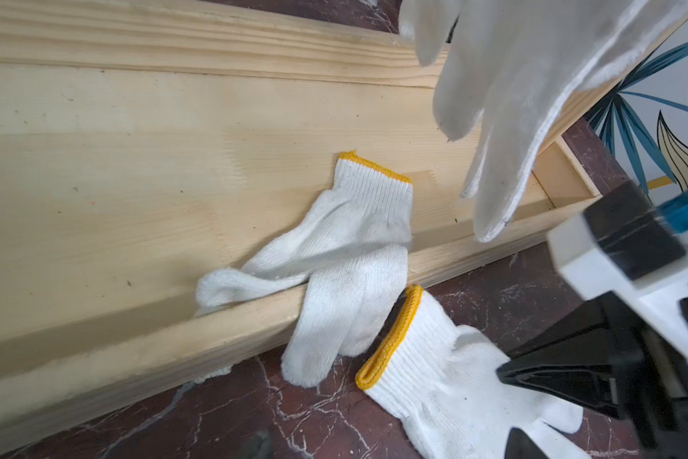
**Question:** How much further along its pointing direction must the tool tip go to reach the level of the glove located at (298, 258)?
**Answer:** 13.6 cm

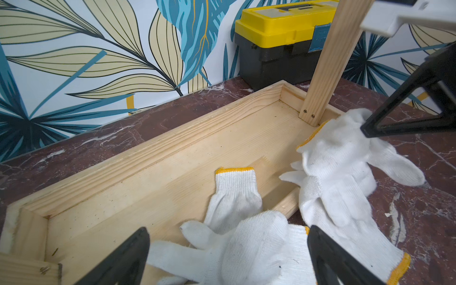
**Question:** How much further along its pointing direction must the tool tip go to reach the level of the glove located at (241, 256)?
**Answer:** 3.4 cm

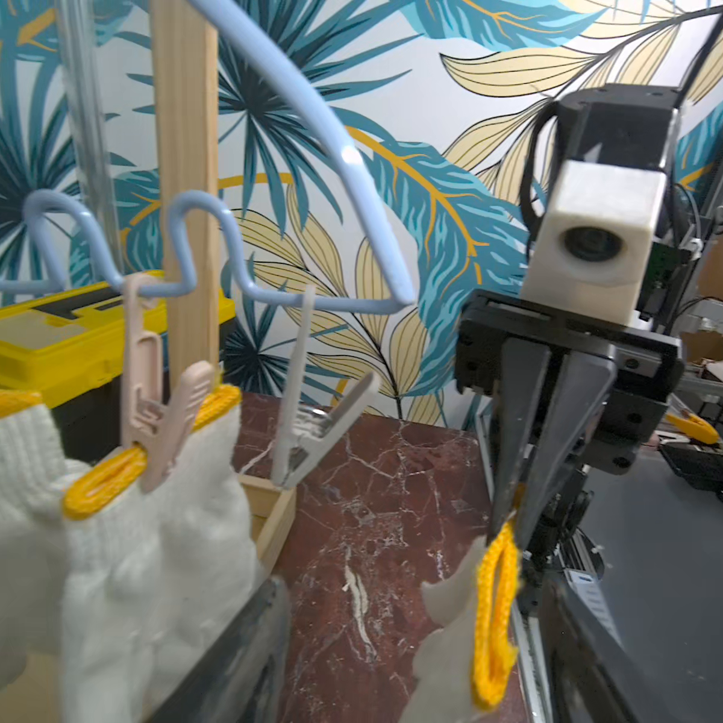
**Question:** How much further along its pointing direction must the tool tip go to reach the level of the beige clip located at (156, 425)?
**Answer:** 6.3 cm

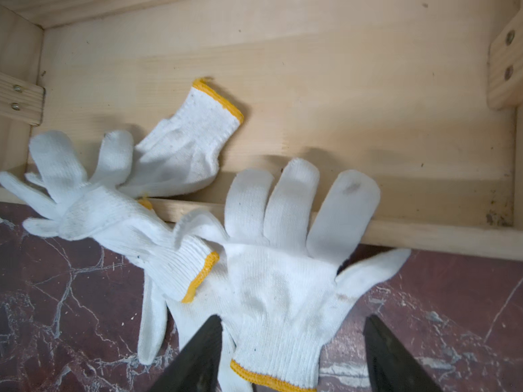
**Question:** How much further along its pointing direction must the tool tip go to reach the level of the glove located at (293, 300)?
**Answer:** 7.4 cm

